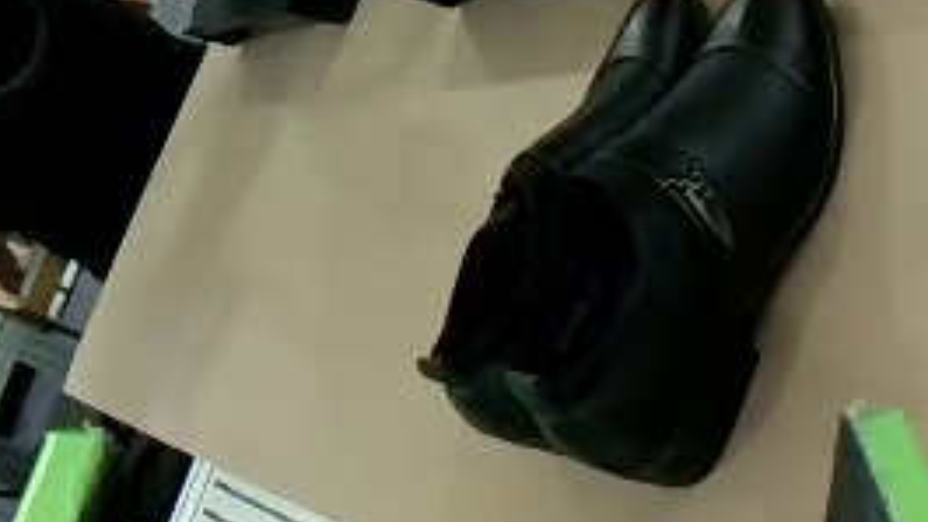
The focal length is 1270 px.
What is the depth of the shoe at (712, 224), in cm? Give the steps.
Physical span ≈ 10.9 cm
Edges: (576, 168), (790, 256)
Span in the image = √((790 - 576)² + (256 - 168)²) = 231 px
Distance from the camera = focal length × physical span / span in the image = 1270 × 10.9 / 231 = 59.9 cm
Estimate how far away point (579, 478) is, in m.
0.627
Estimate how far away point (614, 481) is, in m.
0.605
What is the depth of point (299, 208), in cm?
100.9
